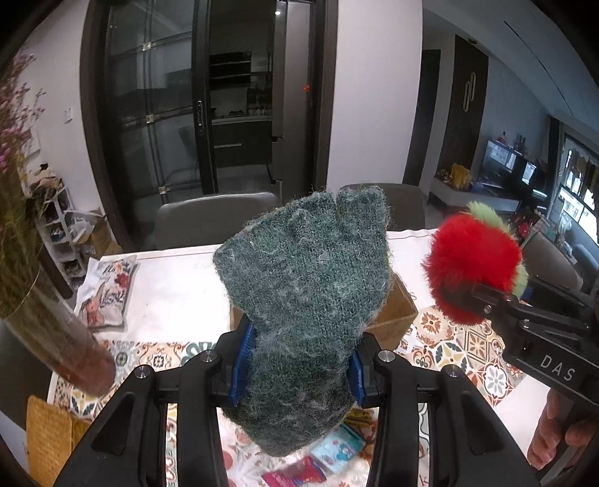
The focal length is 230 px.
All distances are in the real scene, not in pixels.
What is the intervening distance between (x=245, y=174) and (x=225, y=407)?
3212mm

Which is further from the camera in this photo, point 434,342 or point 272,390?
point 434,342

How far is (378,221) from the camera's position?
0.087m

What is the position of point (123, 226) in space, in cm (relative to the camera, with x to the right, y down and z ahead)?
(-129.0, -21.5, 135.2)

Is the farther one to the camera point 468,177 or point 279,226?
point 468,177

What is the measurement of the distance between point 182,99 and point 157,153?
38.8 cm

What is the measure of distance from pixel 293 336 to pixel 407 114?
1607 mm

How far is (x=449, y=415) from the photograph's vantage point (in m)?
0.044

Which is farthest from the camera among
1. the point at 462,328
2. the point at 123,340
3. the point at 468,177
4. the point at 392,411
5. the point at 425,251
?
the point at 468,177

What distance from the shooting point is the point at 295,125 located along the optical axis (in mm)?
1356

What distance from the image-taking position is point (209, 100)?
3.477 ft

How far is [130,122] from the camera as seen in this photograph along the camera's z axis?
0.979m

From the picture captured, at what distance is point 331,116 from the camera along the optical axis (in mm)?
1140

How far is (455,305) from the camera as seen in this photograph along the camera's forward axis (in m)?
0.111

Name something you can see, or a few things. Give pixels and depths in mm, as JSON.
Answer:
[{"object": "table", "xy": [180, 296], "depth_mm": 455}, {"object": "fuzzy dark green glove", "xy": [307, 289], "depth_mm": 84}]

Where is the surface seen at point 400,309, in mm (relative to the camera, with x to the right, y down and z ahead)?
(148, 78, 299)

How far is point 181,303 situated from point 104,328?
0.680ft

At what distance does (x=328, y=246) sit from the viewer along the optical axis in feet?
0.284
